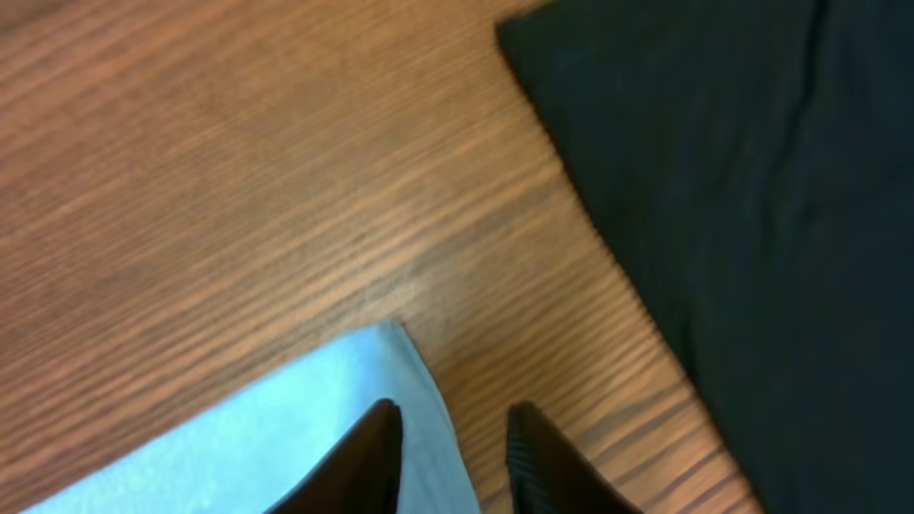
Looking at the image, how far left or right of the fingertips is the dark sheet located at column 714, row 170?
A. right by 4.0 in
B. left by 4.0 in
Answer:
A
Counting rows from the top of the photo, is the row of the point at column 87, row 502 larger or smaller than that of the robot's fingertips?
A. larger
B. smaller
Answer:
A
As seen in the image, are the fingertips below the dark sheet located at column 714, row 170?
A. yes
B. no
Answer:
A
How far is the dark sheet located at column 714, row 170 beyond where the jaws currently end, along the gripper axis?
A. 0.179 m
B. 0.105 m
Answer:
B
